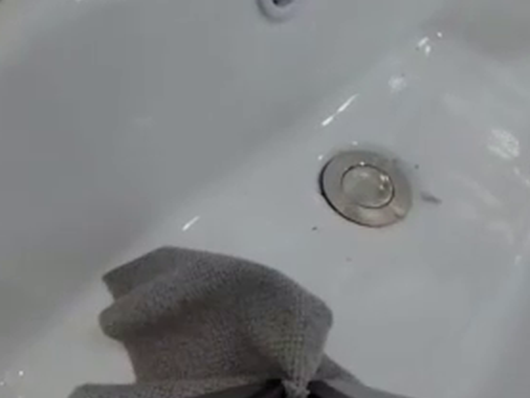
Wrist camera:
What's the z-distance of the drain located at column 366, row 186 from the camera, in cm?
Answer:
around 18.1 cm
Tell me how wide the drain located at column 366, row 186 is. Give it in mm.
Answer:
around 60 mm
